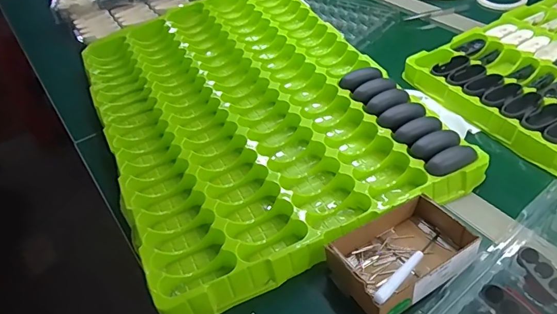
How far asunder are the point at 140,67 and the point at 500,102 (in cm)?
52.6

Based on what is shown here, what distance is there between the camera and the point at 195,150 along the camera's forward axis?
53.8 cm

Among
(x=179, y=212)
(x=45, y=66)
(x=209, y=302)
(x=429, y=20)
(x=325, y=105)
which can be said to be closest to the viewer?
(x=209, y=302)

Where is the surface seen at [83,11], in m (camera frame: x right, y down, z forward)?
(-0.388, -0.289, 0.865)

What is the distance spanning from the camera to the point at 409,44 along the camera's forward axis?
30.75 inches

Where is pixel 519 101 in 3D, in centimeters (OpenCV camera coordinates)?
(32.2, -7.4, 53.9)

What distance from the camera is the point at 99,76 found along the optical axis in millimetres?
682

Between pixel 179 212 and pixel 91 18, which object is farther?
pixel 91 18

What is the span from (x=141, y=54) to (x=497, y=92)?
1.816 feet

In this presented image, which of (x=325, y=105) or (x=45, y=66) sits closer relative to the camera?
(x=325, y=105)

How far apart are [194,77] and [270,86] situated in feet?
0.444

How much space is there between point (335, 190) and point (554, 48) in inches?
17.62

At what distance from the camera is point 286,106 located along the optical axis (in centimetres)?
55.9

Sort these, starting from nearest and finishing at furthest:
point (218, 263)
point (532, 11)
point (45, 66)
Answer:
1. point (218, 263)
2. point (532, 11)
3. point (45, 66)

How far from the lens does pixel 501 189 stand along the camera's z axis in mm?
546

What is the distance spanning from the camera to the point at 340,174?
464 mm

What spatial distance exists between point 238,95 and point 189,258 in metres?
0.268

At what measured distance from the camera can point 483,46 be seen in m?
0.662

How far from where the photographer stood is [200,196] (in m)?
0.465

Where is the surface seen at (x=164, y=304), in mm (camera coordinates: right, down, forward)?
(-99, 129, 365)

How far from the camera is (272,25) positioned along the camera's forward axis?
70.9cm

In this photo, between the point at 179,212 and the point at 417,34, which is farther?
the point at 417,34

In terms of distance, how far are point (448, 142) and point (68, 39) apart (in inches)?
31.03
